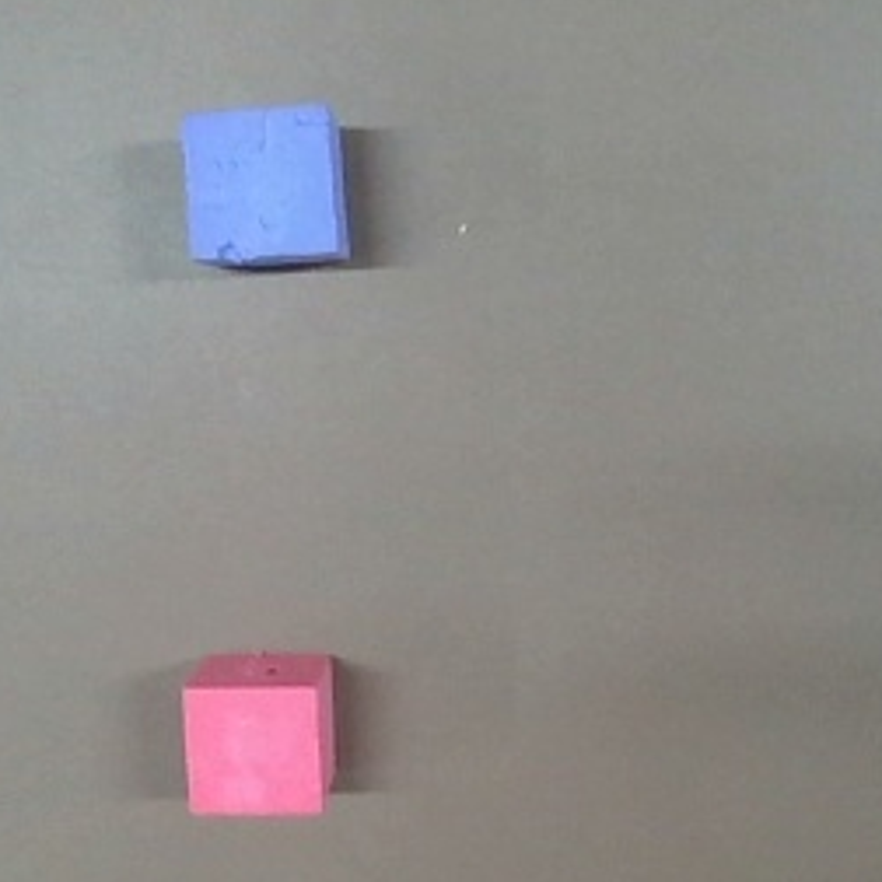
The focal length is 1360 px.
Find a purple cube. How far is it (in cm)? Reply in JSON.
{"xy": [264, 183], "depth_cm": 55.3}
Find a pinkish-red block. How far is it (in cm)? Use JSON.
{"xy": [257, 708], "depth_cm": 59.8}
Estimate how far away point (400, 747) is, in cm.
65.8
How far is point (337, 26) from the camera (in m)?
0.594
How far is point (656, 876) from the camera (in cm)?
66.8
